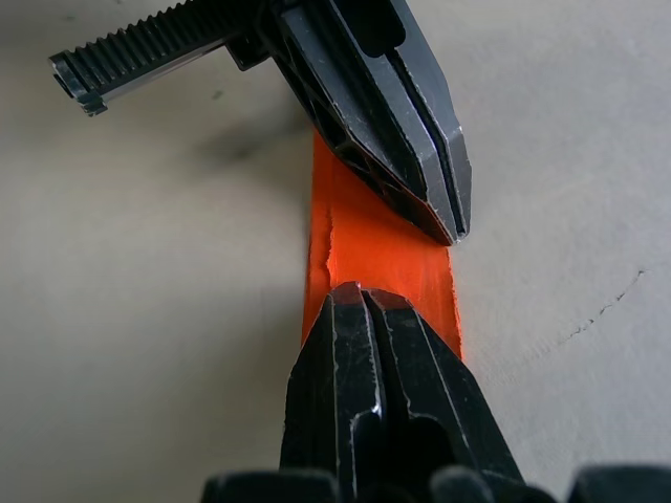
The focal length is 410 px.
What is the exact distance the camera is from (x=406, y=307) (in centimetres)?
8.6

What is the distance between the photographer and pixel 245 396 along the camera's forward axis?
3.92 inches

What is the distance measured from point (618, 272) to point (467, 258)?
0.043 metres

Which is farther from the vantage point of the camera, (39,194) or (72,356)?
(39,194)

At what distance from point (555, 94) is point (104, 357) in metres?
0.163

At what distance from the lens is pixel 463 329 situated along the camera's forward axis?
108 mm

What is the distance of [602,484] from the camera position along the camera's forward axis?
1.40 inches

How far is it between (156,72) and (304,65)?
3.3 centimetres

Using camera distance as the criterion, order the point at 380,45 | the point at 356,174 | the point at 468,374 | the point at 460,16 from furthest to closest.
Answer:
the point at 460,16 → the point at 356,174 → the point at 380,45 → the point at 468,374

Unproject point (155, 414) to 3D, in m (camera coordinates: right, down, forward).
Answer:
(-0.043, 0.040, 0.098)

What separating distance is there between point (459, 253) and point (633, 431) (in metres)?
0.060

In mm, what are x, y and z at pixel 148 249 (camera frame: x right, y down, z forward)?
(-54, 0, 117)

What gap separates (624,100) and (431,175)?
3.75 inches

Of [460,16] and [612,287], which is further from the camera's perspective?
[460,16]

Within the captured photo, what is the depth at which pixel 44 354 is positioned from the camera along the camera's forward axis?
104 millimetres

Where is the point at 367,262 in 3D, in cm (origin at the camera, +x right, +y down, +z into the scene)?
(0.9, 0.4, 11.4)

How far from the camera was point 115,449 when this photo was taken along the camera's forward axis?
0.095 metres

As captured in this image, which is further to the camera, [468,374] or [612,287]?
[612,287]

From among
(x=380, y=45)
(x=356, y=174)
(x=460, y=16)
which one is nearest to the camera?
(x=380, y=45)

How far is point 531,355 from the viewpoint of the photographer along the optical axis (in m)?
0.105

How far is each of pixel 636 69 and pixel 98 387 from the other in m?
0.202

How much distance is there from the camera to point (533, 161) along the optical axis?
0.130 meters

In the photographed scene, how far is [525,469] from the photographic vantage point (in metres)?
0.094
